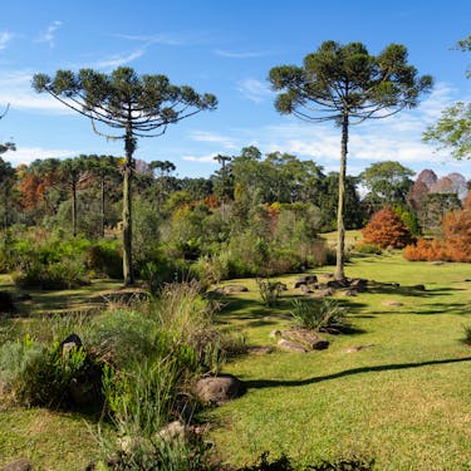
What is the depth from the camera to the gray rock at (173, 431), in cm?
302.3
